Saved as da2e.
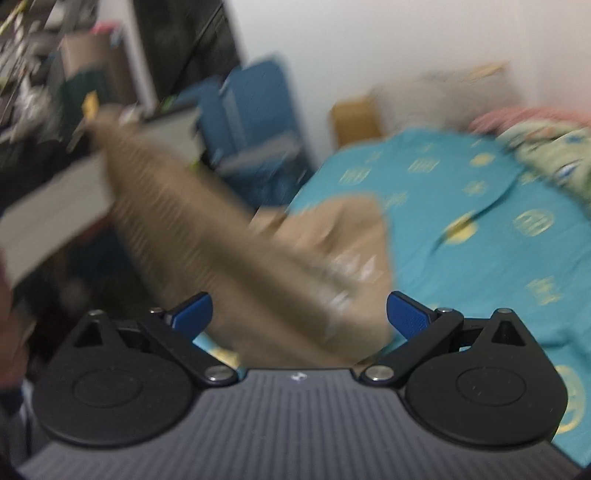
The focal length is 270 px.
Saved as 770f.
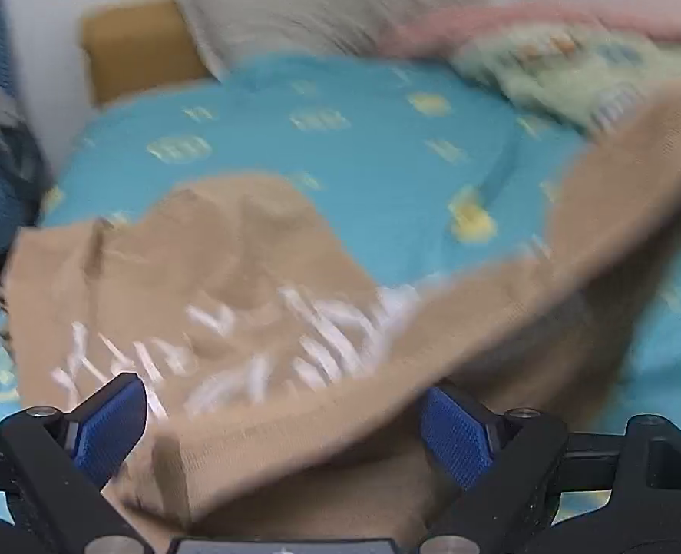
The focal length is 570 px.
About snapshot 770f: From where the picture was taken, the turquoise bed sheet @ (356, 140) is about 85 cm away.
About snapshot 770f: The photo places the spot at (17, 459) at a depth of 8 cm.
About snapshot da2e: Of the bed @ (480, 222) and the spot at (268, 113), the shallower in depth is the bed @ (480, 222).
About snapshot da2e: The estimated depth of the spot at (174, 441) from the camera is 3 cm.
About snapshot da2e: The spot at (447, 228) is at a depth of 42 cm.
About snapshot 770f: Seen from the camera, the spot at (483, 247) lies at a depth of 56 cm.
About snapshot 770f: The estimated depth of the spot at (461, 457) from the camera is 11 cm.
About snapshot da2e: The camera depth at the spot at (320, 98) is 129 cm.
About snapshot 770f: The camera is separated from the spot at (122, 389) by 12 cm.
